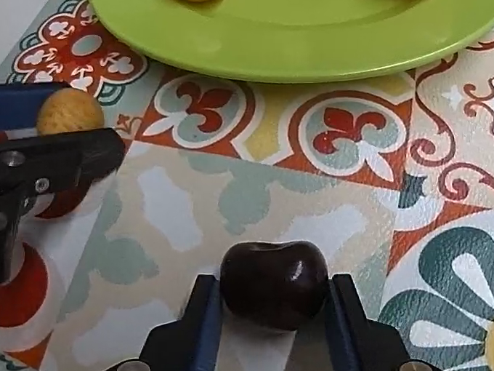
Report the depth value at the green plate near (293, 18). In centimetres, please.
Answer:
about 18.4 cm
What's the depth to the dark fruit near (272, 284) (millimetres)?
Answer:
about 111 mm
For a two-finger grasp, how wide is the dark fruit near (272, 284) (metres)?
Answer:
about 0.029 m
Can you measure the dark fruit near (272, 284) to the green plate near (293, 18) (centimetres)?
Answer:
about 11.8 cm
